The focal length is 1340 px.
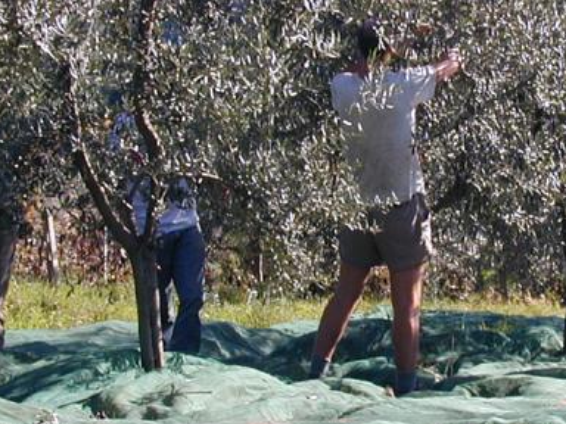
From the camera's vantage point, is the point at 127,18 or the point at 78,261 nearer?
the point at 127,18

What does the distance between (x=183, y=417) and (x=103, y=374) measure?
161 cm

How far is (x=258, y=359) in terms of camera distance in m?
9.62

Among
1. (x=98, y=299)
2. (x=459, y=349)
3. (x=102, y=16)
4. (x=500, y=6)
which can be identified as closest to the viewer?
(x=102, y=16)

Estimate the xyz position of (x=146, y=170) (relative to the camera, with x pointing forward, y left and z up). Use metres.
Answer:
(6.88, 0.68, 0.21)

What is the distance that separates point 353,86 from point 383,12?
2.17ft

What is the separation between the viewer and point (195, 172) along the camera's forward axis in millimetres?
6663

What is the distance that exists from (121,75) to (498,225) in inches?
121

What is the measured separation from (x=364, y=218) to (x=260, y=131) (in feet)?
2.80

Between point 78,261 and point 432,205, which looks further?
point 78,261

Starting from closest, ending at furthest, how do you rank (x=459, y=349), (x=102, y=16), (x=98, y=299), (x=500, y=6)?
(x=102, y=16) → (x=500, y=6) → (x=459, y=349) → (x=98, y=299)

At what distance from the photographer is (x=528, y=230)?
8510mm

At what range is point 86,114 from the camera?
22.3ft

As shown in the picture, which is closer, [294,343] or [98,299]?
[294,343]

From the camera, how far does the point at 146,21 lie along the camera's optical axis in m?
6.85

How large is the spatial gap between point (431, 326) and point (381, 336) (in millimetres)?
891

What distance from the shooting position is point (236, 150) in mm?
6624

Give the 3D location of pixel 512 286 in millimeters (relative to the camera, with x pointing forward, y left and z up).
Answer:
(11265, -1942, -633)

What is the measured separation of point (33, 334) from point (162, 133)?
3.83 m

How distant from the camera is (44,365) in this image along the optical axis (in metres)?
8.12

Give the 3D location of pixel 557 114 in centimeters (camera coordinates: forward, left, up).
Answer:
(813, -168, 60)

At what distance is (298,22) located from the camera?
700 cm

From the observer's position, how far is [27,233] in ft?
26.0
